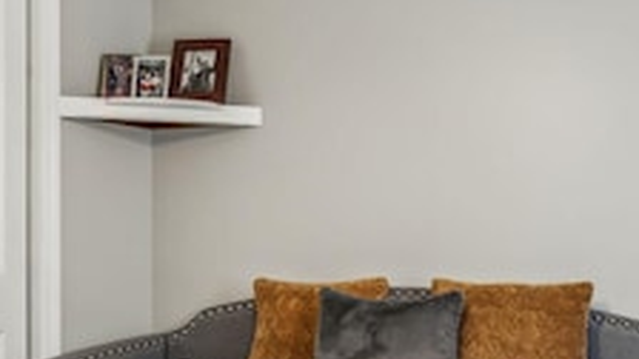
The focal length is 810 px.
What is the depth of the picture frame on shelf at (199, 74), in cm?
317.8
